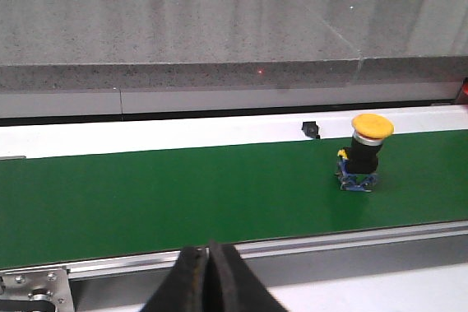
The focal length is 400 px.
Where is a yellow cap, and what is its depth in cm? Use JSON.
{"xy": [372, 125], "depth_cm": 39.0}
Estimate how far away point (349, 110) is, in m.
0.70
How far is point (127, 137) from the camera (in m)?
0.60
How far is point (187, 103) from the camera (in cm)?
64.4
